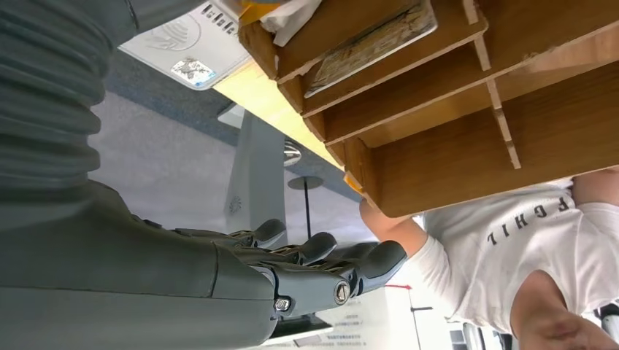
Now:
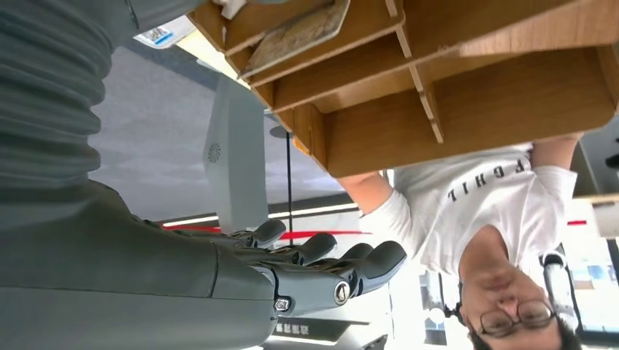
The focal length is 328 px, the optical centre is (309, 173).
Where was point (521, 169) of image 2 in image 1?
[565, 207]
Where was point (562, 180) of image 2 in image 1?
[614, 217]
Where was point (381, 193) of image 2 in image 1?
[415, 239]
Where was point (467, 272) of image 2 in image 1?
[522, 326]
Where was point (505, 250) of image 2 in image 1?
[562, 299]
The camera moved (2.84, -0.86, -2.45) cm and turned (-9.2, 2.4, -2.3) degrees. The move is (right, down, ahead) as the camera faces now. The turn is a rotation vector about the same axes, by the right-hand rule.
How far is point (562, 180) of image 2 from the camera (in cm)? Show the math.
In image 1: (614, 217)
Lens distortion: small
Corrected for the turn = (614, 217) rotated by (9.2, -2.4, 2.3) degrees = (585, 175)
Disparity in x = 585 − 562 = 23 px
Pixels from centre = 585 − 309 = 276 px
Depth = (focal length × move right − pixels from centre × move ahead) ÷ disparity = (328 × 2.84 − 276 × (-2.45)) ÷ 23 = (931.52 − (-676.2)) ÷ 23 = 1607.72 ÷ 23 = 69.9 cm
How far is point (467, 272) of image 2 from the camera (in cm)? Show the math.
In image 1: (522, 326)
Lens distortion: small
Corrected for the turn = (522, 326) rotated by (9.2, -2.4, 2.3) degrees = (487, 270)
Disparity in x = 487 − 467 = 20 px
Pixels from centre = 487 − 309 = 178 px
Depth = (focal length × move right − pixels from centre × move ahead) ÷ disparity = (328 × 2.84 − 178 × (-2.45)) ÷ 20 = (931.52 − (-436.1)) ÷ 20 = 1367.62 ÷ 20 = 68.4 cm
